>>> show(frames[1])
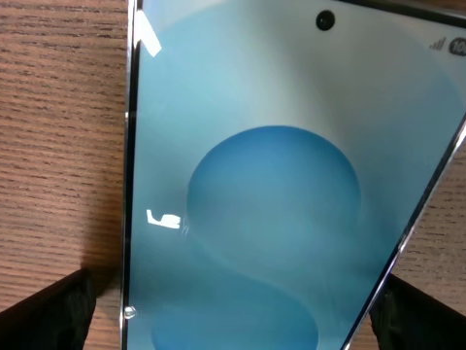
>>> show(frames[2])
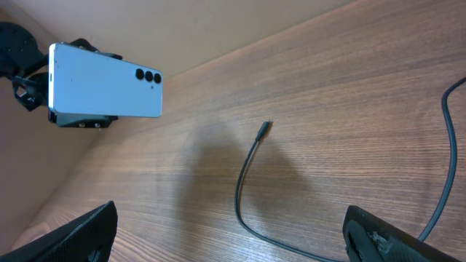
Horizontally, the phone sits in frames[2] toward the left.
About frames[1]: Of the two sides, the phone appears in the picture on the right.
